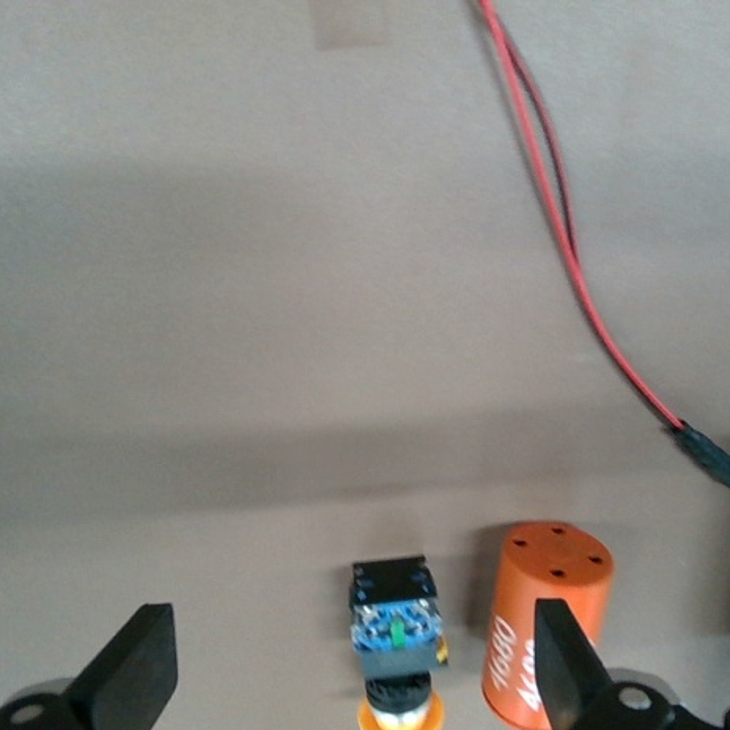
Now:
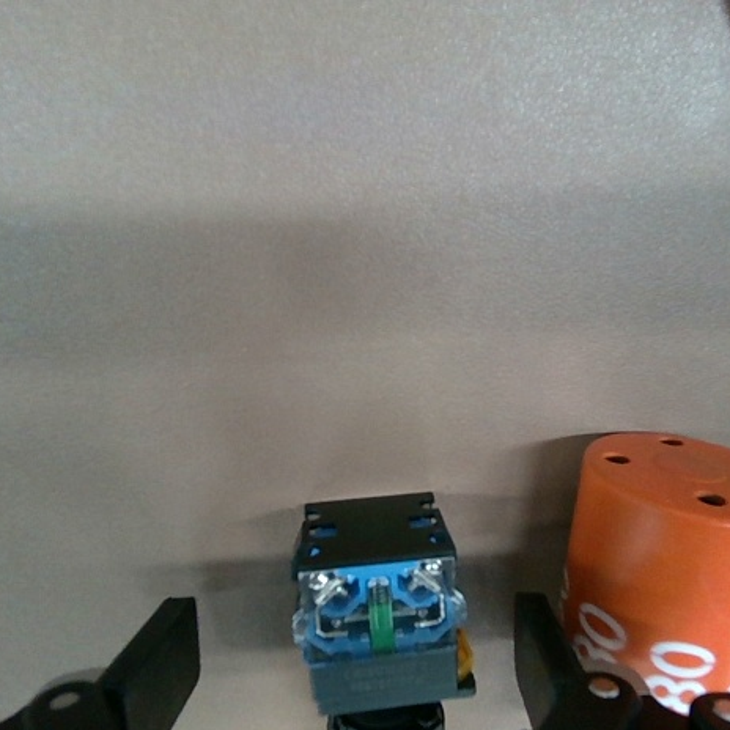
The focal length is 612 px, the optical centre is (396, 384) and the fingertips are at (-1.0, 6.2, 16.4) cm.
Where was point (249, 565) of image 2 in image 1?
[320, 594]
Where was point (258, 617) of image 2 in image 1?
[325, 621]
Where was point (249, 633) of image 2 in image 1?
[320, 630]
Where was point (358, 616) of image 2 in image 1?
[385, 628]
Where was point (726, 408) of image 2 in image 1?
[591, 509]
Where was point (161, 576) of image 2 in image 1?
[271, 599]
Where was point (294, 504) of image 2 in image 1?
[347, 563]
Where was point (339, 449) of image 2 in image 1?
[372, 534]
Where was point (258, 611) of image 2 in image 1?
[325, 618]
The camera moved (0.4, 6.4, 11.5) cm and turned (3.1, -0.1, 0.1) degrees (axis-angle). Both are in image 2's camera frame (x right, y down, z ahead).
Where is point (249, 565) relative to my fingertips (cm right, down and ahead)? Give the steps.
Same point in image 1: (320, 594)
Lens distortion: small
With the camera's turn undone = (320, 594) rotated by (-3.1, 0.1, -0.1) degrees = (320, 632)
Shift in x = 320 - 249 = 71 px
Pixels from centre = 320 - 396 = -76 px
Depth = (focal length * move right - pixels from centre * move ahead) / shift = (612 * 0.4 - (-76) * 11.5) / 71 = (244.8 - (-874)) / 71 = 1118.8 / 71 = 15.8 cm
Right of the camera = (x - centre x) * depth / focal length = (249 - 396) * 15.8 / 612 = -3.8 cm
Down from the camera = (y - centre y) * depth / focal length = (565 - 384) * 15.8 / 612 = 4.7 cm
From the fingertips = (right, down, depth) - fingertips = (-3.8, 4.7, 15.8) - (-1.0, 6.2, 16.4) = (-2.8, -1.5, -0.6) cm
If I closed now, would that point be between the fingertips? maybe
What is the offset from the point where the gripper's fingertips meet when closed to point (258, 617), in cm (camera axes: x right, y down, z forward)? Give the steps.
Same point in image 1: (325, 621)
Lens distortion: small
With the camera's turn undone = (325, 621) rotated by (-3.1, 0.1, -0.1) degrees = (325, 660)
Shift in x = 325 - 258 = 67 px
Pixels from centre = 325 - 396 = -71 px
Depth = (focal length * move right - pixels from centre * move ahead) / shift = (612 * 0.4 - (-71) * 11.5) / 67 = (244.8 - (-816.5)) / 67 = 1061.3 / 67 = 15.8 cm
Right of the camera = (x - centre x) * depth / focal length = (258 - 396) * 15.8 / 612 = -3.6 cm
Down from the camera = (y - centre y) * depth / focal length = (617 - 384) * 15.8 / 612 = 6.0 cm
From the fingertips = (right, down, depth) - fingertips = (-3.6, 6.0, 15.8) - (-1.0, 6.2, 16.4) = (-2.6, -0.2, -0.6) cm
If I closed now, would that point be between the fingertips? maybe
